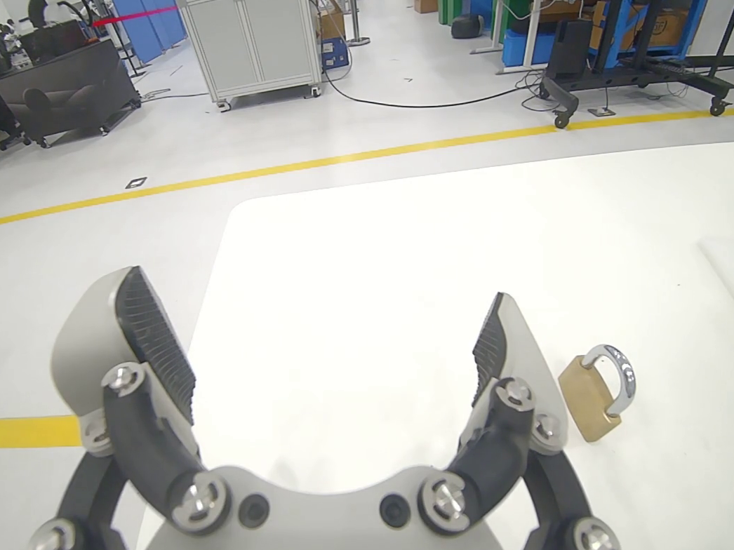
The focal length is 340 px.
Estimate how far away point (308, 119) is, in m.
2.541
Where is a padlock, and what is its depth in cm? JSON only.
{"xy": [591, 400], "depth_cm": 20.1}
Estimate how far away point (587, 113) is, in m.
1.915
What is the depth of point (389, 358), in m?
0.270
